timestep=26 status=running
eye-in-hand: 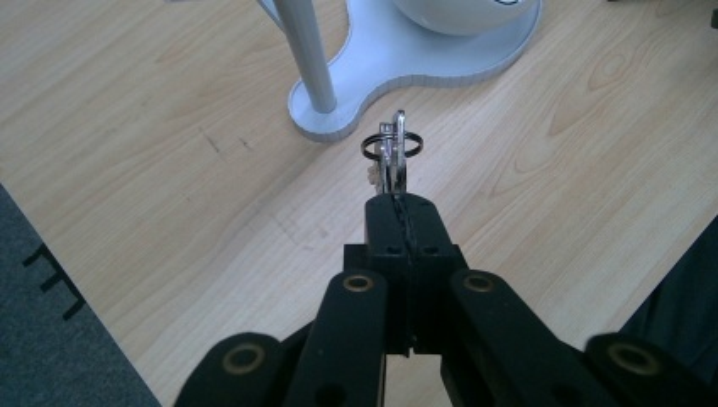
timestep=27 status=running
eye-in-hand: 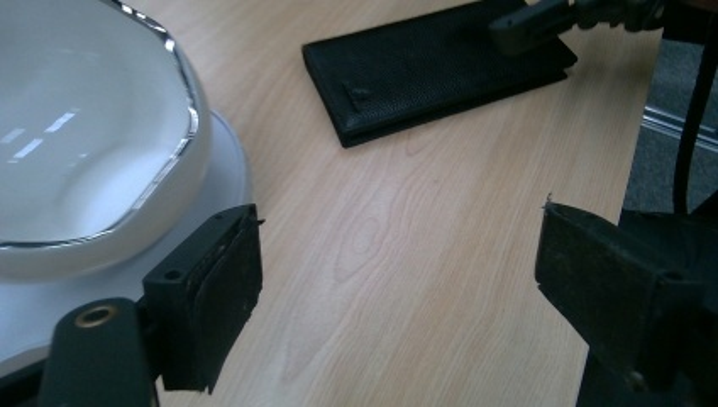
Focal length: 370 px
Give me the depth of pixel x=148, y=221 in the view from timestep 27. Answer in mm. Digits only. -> 156
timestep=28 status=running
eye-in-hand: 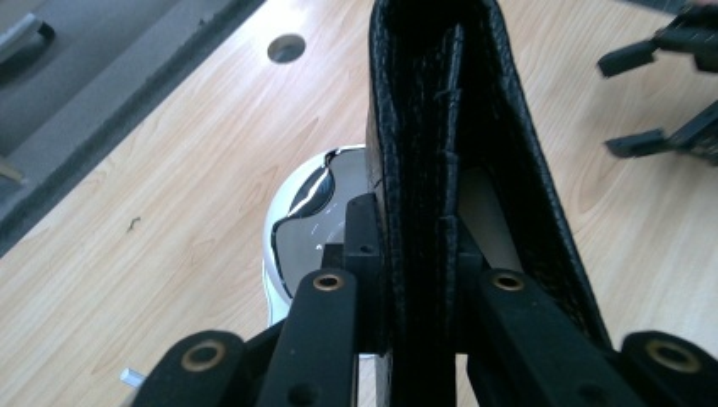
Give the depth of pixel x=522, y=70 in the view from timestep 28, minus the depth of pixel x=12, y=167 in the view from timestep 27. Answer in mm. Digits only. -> 204
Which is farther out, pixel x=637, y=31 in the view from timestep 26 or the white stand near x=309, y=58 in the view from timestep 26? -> pixel x=637, y=31 in the view from timestep 26
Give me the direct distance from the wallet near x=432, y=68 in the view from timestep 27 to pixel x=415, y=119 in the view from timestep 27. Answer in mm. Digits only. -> 42
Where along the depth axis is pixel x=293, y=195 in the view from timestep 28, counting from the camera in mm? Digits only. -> 241
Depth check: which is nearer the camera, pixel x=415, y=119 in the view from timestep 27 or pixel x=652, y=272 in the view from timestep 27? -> pixel x=652, y=272 in the view from timestep 27
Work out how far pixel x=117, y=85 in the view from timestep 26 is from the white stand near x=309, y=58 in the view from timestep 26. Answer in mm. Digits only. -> 202
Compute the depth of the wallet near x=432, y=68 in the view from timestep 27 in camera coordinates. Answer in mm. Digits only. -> 262
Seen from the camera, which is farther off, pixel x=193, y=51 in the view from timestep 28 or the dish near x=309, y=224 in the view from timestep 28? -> pixel x=193, y=51 in the view from timestep 28
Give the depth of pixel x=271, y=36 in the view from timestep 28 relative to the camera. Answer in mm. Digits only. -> 470
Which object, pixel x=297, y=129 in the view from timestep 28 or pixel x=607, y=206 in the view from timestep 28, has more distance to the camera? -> pixel x=297, y=129 in the view from timestep 28
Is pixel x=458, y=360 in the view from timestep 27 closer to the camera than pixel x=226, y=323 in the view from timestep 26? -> Yes.
